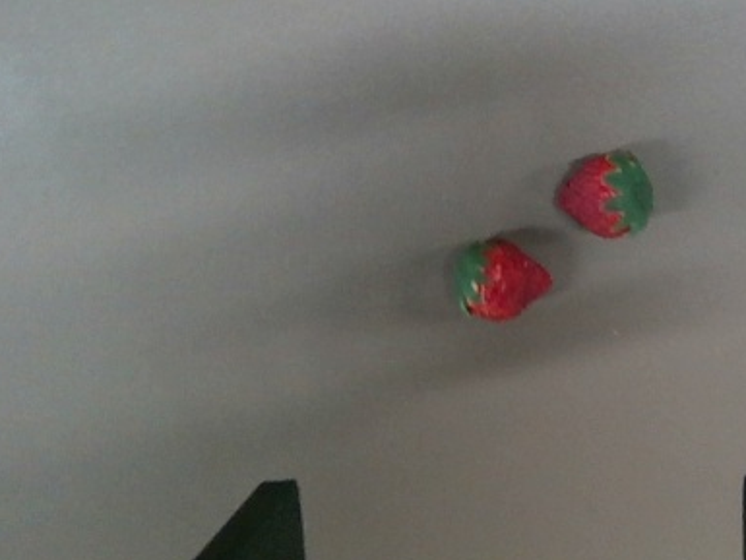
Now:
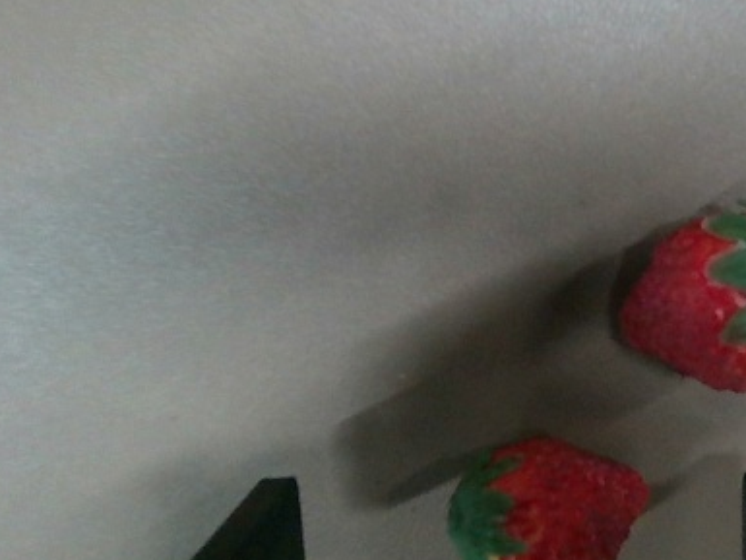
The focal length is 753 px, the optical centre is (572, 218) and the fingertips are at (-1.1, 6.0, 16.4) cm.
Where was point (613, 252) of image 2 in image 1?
[559, 162]
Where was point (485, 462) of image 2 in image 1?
[476, 244]
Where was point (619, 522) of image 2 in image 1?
[534, 286]
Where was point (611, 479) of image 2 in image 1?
[535, 269]
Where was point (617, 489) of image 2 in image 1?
[537, 274]
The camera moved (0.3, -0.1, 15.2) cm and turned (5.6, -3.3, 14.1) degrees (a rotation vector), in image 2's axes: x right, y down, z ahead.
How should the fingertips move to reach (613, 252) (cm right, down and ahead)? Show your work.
In image 1: (559, 162)
Lens distortion: small, but the shift is too small to rely on once the turn is undone
Depth by eye ≈ 14.4 cm
Right of the camera = (x − centre x) × depth / focal length = (613 − 572) × 14.4 / 753 = 0.8 cm
Down from the camera = (y − centre y) × depth / focal length = (252 − 218) × 14.4 / 753 = 0.7 cm
From the fingertips = (right, down, depth) − fingertips = (0.8, 0.7, 14.4) − (-1.1, 6.0, 16.4) = (1.9, -5.3, -2.0) cm
Is that point where the fingertips would close? no
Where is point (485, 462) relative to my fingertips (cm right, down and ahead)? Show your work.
In image 1: (476, 244)
Lens distortion: small
With the camera's turn undone = (476, 244) rotated by (-5.6, 3.3, -14.1) degrees = (537, 335)
Shift in y = 335 − 462 = -127 px
Pixels from centre = 335 − 218 = 117 px
Depth = (focal length × move down − pixels from centre × move ahead) / shift = (753 × (-0.1) − 117 × 15.2) / (-127) = (-75.3 − 1778.4) / (-127) = -1853.7 / (-127) = 14.6 cm
Right of the camera = (x − centre x) × depth / focal length = (485 − 572) × 14.6 / 753 = -1.7 cm
Down from the camera = (y − centre y) × depth / focal length = (462 − 218) × 14.6 / 753 = 4.7 cm
From the fingertips = (right, down, depth) − fingertips = (-1.7, 4.7, 14.6) − (-1.1, 6.0, 16.4) = (-0.6, -1.3, -1.8) cm
Is that point where the fingertips would close? maybe
